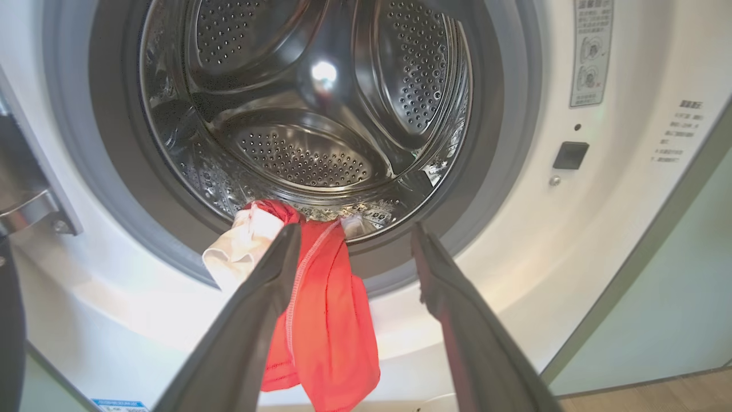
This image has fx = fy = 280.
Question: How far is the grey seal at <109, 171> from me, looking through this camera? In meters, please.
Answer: roughly 0.199 metres

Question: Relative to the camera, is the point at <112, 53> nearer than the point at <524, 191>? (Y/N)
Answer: Y

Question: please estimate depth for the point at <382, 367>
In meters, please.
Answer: roughly 0.333 metres

